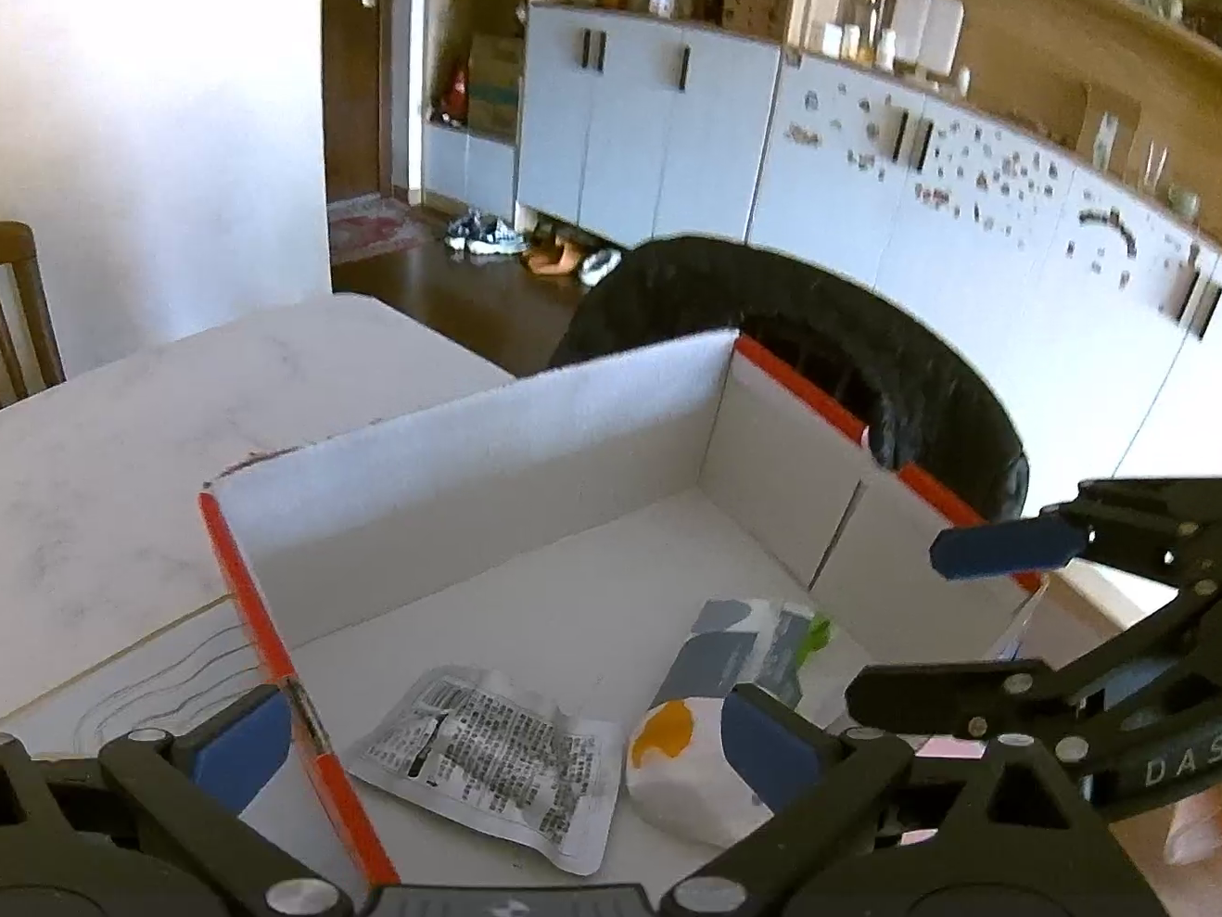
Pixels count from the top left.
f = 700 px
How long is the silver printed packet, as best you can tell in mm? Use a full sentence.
Taking its longest dimension, the silver printed packet measures about 105 mm.

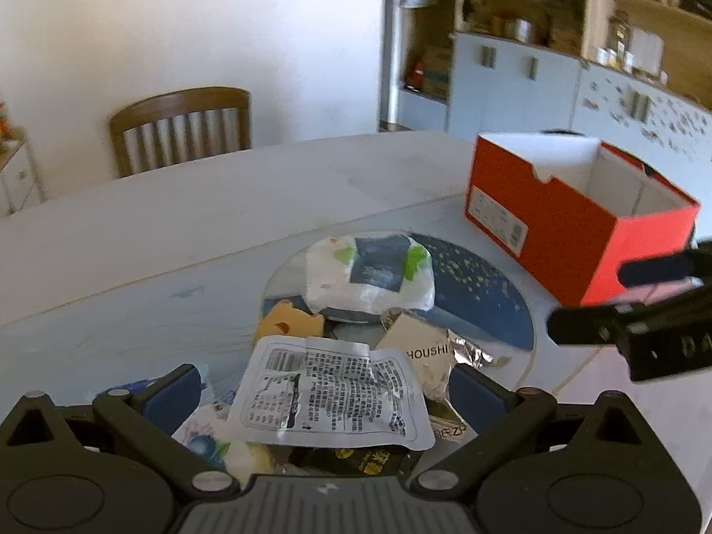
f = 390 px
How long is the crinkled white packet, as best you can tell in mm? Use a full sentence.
Taking its longest dimension, the crinkled white packet measures about 109 mm.

